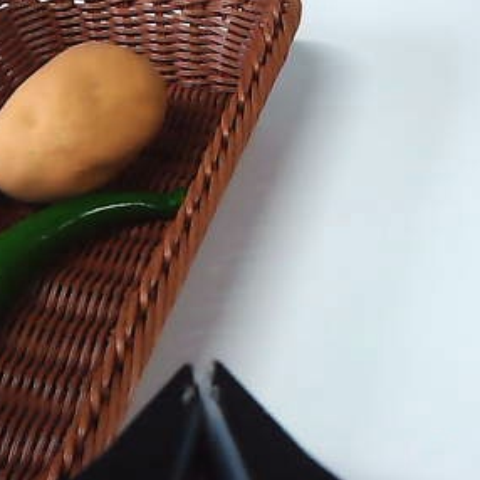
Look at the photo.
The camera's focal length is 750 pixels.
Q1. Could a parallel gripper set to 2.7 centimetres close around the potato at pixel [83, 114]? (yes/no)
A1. No

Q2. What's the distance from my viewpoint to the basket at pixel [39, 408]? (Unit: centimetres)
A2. 30.5 centimetres

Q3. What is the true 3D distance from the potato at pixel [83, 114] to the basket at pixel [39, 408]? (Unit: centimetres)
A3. 12.5 centimetres

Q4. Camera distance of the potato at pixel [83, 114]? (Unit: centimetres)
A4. 32.7 centimetres

